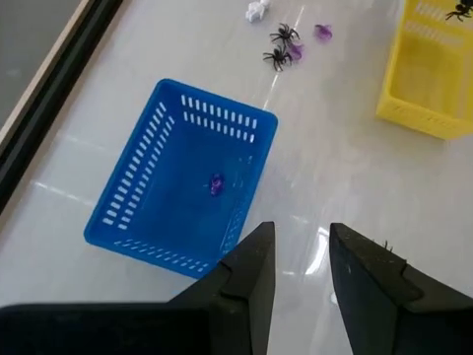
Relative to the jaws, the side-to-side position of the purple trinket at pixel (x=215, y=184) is 70 mm left.
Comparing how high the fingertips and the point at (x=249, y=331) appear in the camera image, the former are higher.
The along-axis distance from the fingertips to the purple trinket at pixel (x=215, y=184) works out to 202 mm.
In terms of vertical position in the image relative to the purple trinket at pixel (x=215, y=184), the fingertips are further down.
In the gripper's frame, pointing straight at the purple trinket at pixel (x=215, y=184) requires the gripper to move down.
